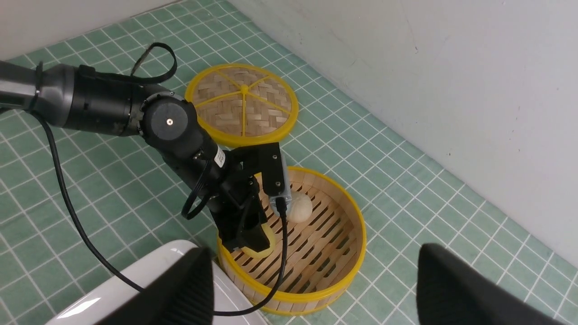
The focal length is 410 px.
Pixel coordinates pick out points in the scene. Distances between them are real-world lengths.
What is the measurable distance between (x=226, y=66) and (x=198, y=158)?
0.489 m

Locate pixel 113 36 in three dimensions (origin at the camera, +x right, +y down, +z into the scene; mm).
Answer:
(-402, -291, 898)

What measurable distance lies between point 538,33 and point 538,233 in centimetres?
36.5

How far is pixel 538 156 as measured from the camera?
0.678 meters

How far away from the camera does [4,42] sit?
2.573 feet

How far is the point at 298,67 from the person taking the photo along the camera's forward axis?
943mm

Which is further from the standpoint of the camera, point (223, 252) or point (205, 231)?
point (205, 231)

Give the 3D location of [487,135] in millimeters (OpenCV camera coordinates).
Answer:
(334, -60, 724)

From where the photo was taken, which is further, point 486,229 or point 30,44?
point 30,44

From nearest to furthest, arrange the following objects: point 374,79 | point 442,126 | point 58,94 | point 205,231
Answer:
1. point 58,94
2. point 205,231
3. point 442,126
4. point 374,79

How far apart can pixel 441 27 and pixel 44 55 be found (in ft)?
2.502

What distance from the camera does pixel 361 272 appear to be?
2.140 feet

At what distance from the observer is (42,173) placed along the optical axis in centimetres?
66.4

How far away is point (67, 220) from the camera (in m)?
0.622

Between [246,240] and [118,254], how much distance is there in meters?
0.223

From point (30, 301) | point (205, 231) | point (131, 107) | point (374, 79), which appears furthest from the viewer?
point (374, 79)

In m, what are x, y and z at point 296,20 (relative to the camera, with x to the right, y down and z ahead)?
(-0.003, -0.335, 0.920)

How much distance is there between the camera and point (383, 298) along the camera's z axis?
24.87 inches

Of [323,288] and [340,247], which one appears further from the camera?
[340,247]

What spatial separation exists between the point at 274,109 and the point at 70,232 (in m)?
0.412

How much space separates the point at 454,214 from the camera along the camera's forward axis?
756mm

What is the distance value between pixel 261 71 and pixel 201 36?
188mm

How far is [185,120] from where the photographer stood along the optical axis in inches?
15.99
